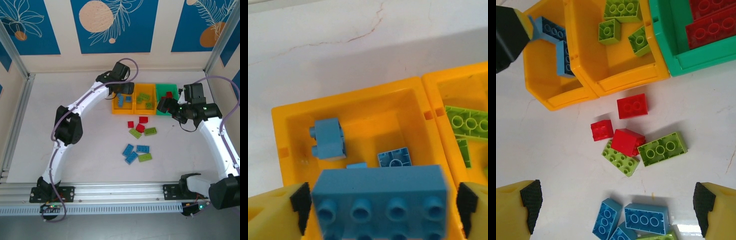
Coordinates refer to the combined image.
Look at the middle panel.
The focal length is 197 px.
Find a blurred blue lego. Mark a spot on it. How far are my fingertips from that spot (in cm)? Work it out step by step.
Where the fingertips would meet: pixel (382, 192), depth: about 9.4 cm
Blurred blue lego: pixel (379, 190), depth: about 8.0 cm
Ahead = object depth - fingertip depth = 8.0 - 9.4 = -1.4 cm
Right of the fingertips: about -0.2 cm
Down from the fingertips: about -0.6 cm
Total distance = sqrt(ahead^2 + right^2 + down^2) = sqrt((-1.4)^2 + (-0.2)^2 + (-0.6)^2) = 1.5 cm
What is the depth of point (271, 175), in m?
0.207
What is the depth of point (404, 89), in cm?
15.9
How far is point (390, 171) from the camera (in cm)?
9.0
